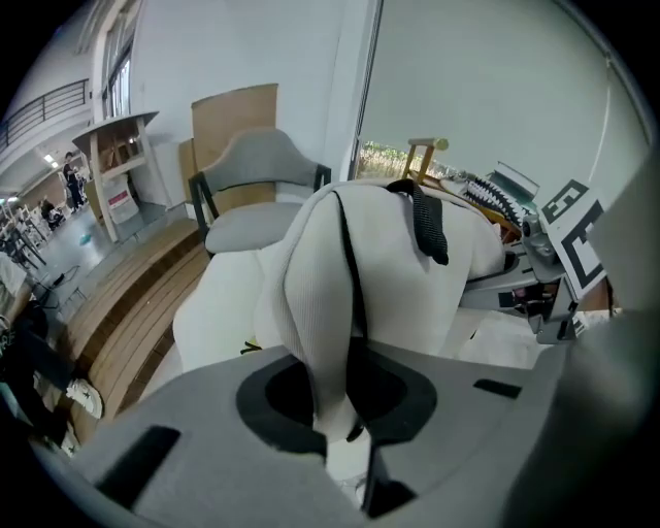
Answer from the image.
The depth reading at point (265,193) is 834mm.
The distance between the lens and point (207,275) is 406mm.
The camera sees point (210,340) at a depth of 288mm.
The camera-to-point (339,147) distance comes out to 603mm.
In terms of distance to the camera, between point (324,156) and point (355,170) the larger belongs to point (355,170).
